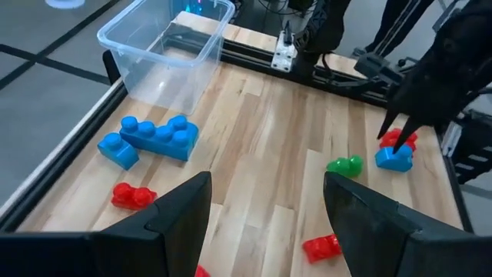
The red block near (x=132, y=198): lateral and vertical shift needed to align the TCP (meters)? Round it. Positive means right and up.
[-0.19, -0.16]

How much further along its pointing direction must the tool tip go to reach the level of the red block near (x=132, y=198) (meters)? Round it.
0.23

